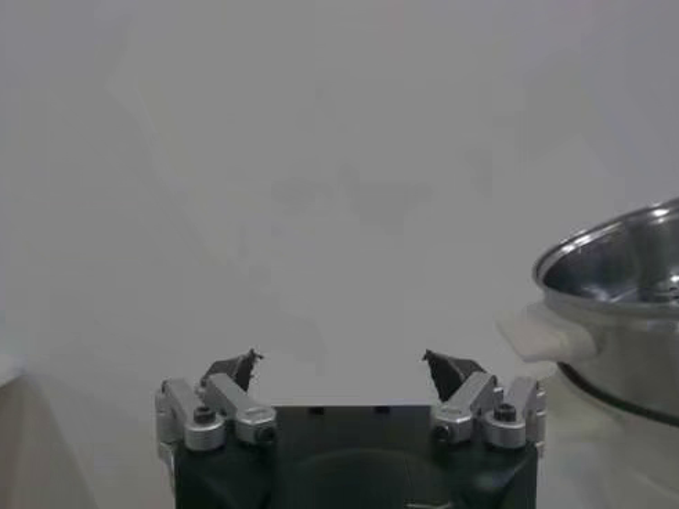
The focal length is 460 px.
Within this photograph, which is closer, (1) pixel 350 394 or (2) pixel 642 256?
(2) pixel 642 256

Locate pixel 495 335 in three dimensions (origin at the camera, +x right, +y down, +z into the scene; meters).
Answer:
(0.220, 0.114, 0.652)

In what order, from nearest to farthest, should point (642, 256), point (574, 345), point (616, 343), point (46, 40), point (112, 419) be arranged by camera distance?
point (616, 343) < point (574, 345) < point (642, 256) < point (46, 40) < point (112, 419)

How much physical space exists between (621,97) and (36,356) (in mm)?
887

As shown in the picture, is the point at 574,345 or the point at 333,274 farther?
the point at 333,274

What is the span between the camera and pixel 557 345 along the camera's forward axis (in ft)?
1.053

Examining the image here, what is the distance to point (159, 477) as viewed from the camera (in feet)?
2.231

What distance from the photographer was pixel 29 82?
59.4 cm

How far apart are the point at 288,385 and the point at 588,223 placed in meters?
0.473

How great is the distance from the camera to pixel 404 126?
60.7 centimetres

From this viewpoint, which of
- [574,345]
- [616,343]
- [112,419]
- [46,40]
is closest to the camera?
[616,343]

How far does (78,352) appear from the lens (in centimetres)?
64.6

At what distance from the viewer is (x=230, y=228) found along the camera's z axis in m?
0.624

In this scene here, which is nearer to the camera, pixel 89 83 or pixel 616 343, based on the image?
pixel 616 343

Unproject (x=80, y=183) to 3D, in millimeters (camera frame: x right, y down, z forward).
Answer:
(-360, -99, 613)

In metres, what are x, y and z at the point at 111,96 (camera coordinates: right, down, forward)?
(-0.309, -0.214, 0.598)

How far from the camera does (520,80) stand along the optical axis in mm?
599

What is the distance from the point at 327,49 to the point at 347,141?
0.122 metres

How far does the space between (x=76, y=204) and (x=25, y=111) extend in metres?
0.141

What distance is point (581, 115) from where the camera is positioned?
0.606m

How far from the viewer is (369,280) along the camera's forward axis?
0.637 metres

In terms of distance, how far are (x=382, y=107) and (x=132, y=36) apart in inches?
13.58

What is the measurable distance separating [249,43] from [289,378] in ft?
1.519
